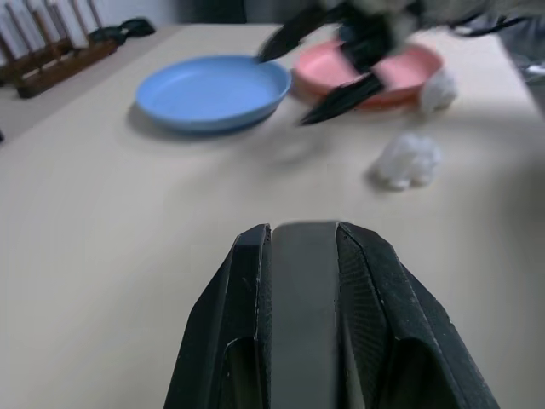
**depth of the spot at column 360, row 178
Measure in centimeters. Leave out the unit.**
29.7

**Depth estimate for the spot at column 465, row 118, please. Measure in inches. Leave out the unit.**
14.2

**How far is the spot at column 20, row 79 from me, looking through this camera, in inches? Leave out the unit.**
20.0

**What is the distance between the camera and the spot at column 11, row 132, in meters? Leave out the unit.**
0.425

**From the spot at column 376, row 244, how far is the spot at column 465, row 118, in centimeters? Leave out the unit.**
35.3

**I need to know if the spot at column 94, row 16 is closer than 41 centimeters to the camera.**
No

